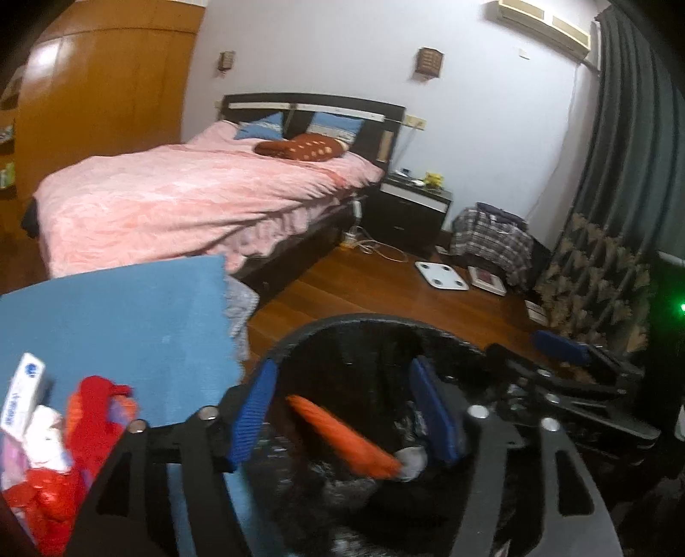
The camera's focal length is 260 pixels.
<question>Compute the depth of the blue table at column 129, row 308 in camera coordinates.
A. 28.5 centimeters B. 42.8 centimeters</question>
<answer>A.</answer>
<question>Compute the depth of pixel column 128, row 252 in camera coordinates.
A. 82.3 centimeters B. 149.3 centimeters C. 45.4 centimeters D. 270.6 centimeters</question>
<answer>C.</answer>
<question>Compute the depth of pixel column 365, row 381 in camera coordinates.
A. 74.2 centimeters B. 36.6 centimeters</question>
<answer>B.</answer>
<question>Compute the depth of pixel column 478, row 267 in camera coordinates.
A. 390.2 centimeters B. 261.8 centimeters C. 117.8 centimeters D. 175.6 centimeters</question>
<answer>D.</answer>
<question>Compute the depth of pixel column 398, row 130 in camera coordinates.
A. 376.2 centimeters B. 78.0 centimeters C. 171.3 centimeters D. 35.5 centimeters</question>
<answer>C.</answer>
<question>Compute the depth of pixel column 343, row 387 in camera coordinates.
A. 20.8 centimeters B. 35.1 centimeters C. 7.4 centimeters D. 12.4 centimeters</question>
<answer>B.</answer>
